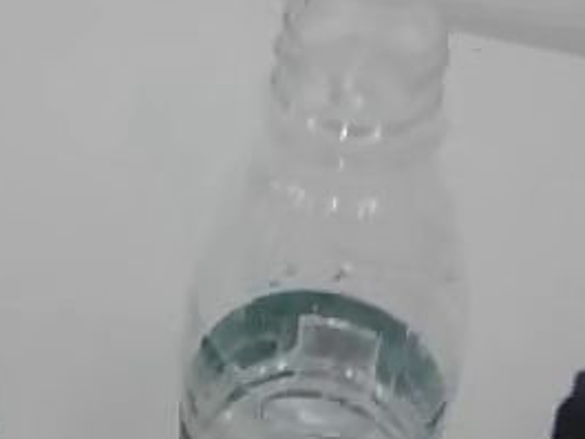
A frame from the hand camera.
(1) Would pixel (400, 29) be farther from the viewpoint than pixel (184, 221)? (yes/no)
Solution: yes
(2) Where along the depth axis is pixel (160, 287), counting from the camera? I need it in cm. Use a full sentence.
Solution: The camera depth at pixel (160, 287) is 36.7 cm.
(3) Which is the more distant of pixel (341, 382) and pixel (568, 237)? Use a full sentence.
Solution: Of the two, pixel (341, 382) and pixel (568, 237), the farther is pixel (568, 237).
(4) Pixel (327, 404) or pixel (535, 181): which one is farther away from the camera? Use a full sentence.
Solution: Depth comparison of pixel (327, 404) and pixel (535, 181): the farther is pixel (535, 181).
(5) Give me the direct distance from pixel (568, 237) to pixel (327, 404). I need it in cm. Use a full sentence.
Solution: Taking depth into account, pixel (568, 237) and pixel (327, 404) are 20.8 cm apart.
